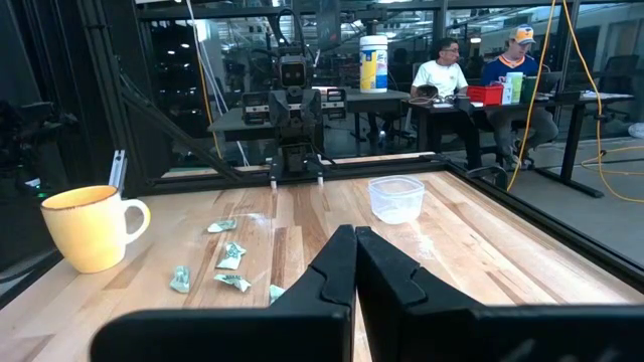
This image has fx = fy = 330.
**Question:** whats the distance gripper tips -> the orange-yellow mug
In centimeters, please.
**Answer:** 44.6 centimetres

